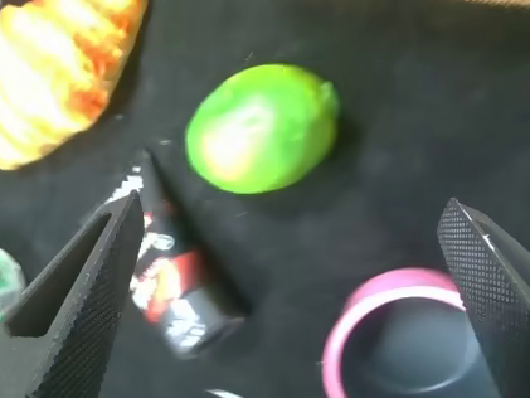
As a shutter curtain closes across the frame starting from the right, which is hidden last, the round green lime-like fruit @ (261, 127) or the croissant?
The croissant.
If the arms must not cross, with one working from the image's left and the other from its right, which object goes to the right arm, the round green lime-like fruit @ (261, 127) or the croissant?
The round green lime-like fruit.
